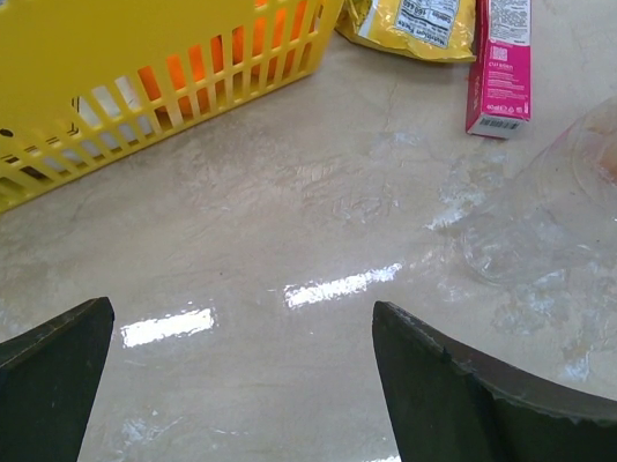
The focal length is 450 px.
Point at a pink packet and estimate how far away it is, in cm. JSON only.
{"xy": [500, 105], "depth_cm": 33.8}
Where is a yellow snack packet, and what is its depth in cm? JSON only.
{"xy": [410, 4], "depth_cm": 36.0}
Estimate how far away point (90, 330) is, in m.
0.130
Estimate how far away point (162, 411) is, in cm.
31.9
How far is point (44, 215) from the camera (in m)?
0.361
